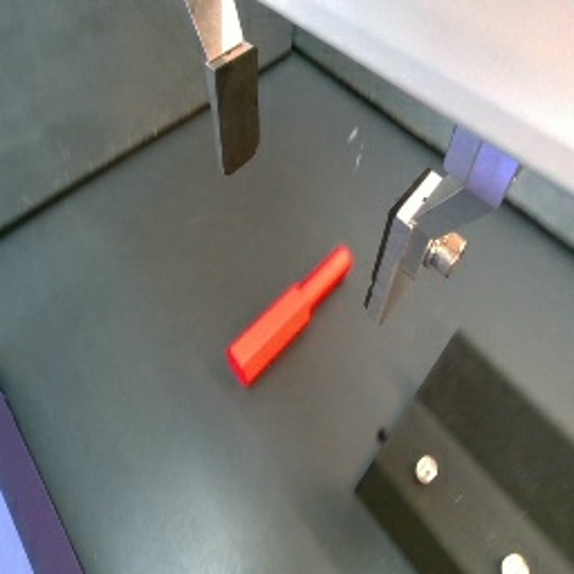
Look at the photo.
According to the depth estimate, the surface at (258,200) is 293mm from the camera.
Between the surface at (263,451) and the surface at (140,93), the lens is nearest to the surface at (263,451).
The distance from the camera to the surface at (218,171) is 307mm.
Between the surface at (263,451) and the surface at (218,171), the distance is 186mm.
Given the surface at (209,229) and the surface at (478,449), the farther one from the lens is the surface at (209,229).
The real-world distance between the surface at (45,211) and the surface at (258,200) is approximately 171mm.
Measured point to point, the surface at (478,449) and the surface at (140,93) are 326mm apart.
